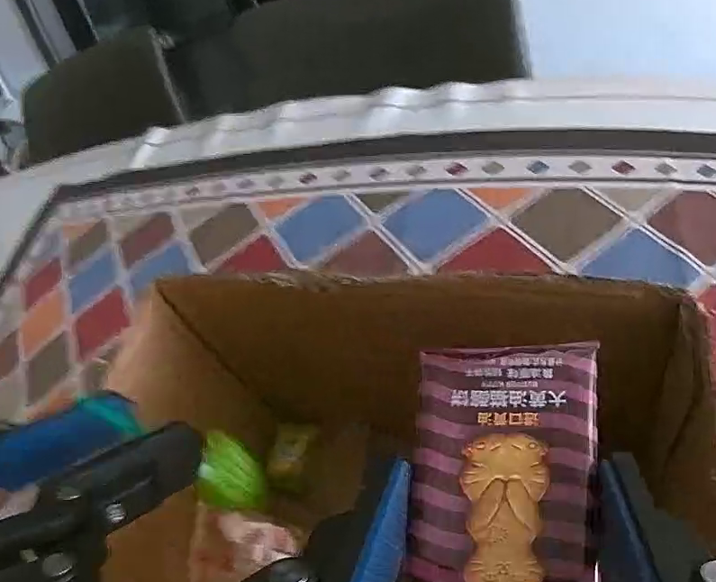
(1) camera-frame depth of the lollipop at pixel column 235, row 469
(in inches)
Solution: around 10.5 inches
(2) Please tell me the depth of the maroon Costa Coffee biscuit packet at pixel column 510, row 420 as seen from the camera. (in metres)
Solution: around 0.114 metres
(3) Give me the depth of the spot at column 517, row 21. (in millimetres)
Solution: around 533 millimetres
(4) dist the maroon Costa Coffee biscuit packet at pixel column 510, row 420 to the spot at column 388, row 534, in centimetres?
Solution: around 3.9 centimetres
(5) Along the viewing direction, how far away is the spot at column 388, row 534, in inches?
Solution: around 3.6 inches
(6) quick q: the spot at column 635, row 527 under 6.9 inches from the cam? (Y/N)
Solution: Y
